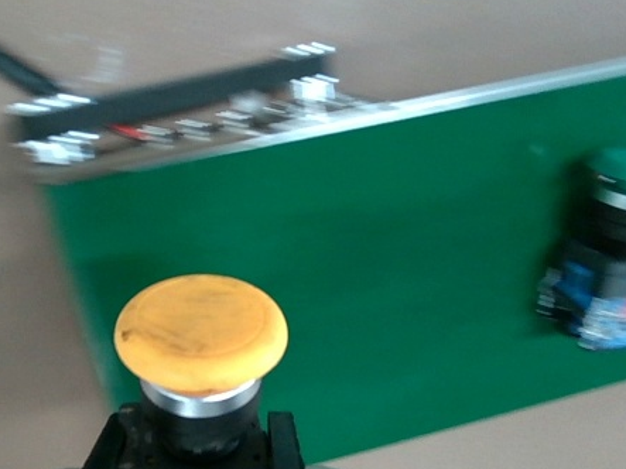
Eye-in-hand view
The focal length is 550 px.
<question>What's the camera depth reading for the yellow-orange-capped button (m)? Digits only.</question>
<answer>0.122</answer>
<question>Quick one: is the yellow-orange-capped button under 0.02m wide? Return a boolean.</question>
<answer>false</answer>
